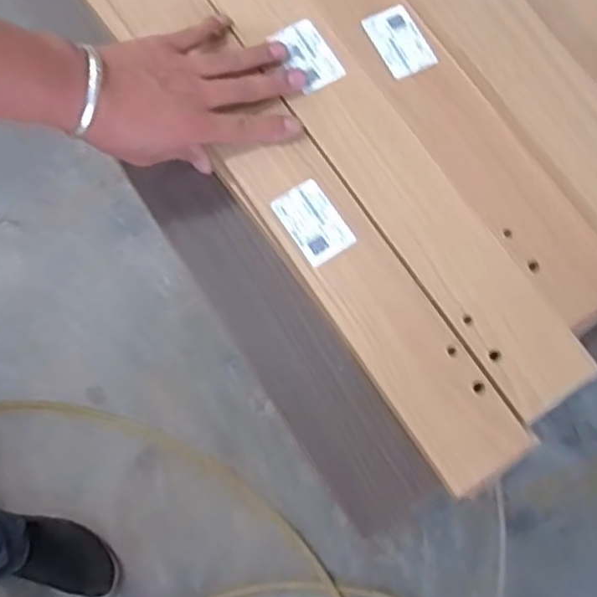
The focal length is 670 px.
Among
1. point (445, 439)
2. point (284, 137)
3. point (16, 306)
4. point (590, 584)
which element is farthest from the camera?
point (16, 306)

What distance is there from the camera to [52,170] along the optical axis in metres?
1.232

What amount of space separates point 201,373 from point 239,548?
29.1 centimetres

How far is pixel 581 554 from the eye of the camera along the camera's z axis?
1.069 metres

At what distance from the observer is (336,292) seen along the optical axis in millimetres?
496

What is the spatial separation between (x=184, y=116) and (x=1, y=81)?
123mm

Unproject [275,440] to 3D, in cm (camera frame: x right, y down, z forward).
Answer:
(-3.7, 23.5, 111.1)

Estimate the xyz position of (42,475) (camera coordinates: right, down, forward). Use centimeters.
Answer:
(-42.2, 29.1, 110.7)

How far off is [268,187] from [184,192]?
7.5 cm

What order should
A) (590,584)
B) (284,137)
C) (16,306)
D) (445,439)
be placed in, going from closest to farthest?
(445,439) < (284,137) < (590,584) < (16,306)

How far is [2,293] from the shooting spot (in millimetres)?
1184

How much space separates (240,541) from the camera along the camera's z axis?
1.084 m

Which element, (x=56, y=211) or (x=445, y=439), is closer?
(x=445, y=439)

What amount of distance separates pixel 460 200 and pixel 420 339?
0.117 metres

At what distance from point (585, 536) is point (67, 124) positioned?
1.010 metres

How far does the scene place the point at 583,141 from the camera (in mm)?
518

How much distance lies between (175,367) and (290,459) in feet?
0.820

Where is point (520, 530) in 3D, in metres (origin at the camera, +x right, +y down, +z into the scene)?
(0.370, 0.386, 1.113)

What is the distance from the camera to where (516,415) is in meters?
0.476

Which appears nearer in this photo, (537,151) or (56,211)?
(537,151)

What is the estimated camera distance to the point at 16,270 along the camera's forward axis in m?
1.193

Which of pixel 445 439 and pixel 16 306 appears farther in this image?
pixel 16 306

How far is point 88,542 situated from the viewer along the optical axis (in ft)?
3.536
